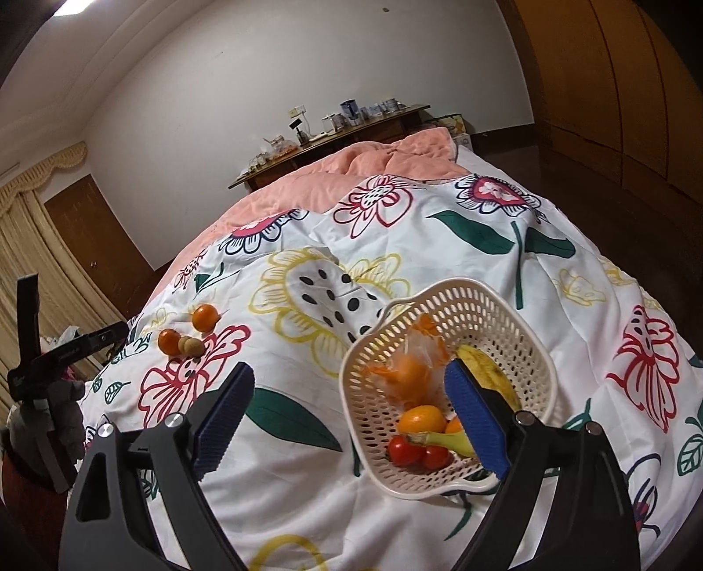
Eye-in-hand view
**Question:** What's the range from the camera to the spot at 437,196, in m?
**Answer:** around 0.452 metres

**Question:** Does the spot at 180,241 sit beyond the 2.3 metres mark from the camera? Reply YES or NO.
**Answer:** YES

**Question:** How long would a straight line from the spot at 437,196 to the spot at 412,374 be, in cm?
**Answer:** around 34.5 centimetres

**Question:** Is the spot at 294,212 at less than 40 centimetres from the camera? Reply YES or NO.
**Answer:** NO

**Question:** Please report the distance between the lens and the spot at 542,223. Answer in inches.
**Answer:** around 15.0 inches

